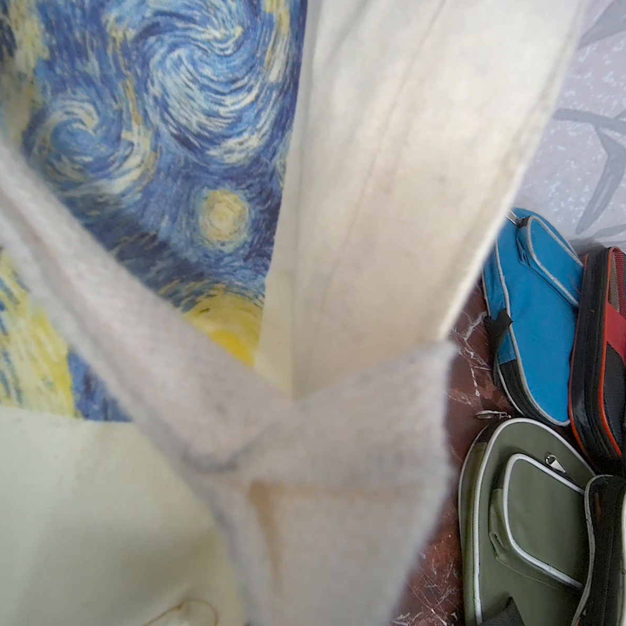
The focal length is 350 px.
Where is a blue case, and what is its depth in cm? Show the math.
Location: (531, 277)
Opposite edges: (489, 312), (576, 320)
Apparent size = sqrt((576 - 489)^2 + (320 - 312)^2) = 87 px
True size ≈ 10.6 cm
Depth = focal length * true size / apparent size = 350 * 10.6 / 87 = 42.6 cm
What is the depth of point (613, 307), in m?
0.407
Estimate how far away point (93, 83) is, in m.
0.117
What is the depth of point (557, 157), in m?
0.442
